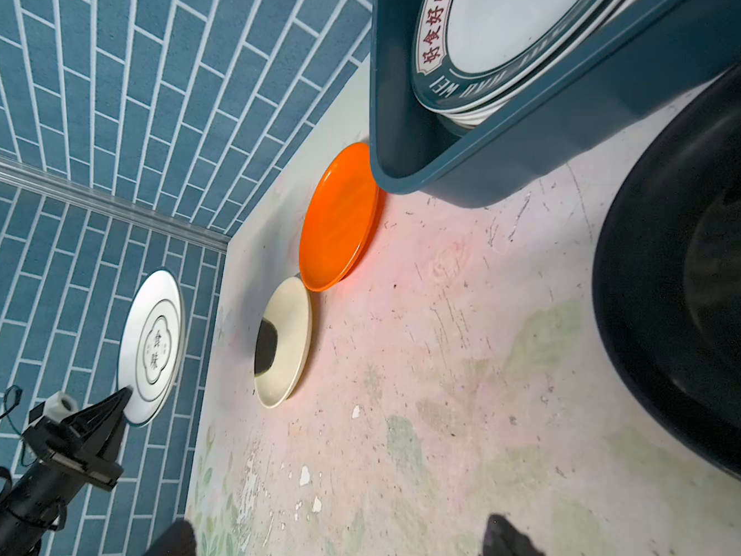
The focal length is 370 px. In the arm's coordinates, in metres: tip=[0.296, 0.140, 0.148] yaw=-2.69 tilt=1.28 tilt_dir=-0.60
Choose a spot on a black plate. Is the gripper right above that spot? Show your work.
Black plate: pixel (740, 291)
Going straight down, the gripper lands at: (603, 540)
Offset right in the picture ≈ 0.076 m
Offset up in the picture ≈ 0.071 m
Picture right, in the arm's axes = (cos(yaw), sin(yaw)) = (cos(-2.69), sin(-2.69)) = (-0.900, -0.436)
Picture up, in the arm's axes = (-sin(yaw), cos(yaw)) = (0.436, -0.900)
Move = offset right * picture right + offset up * picture up = 0.076 * (-0.900, -0.436) + 0.071 * (0.436, -0.900) = (-0.037, -0.097) m
New position = tip + move = (0.296, 0.140) + (-0.037, -0.097) = (0.259, 0.043) m
Distance to move = sqrt((-0.037)^2 + (-0.097)^2) = 0.104 m
Lined up (within 0.02 m)? 0.104 >= 0.02, so no
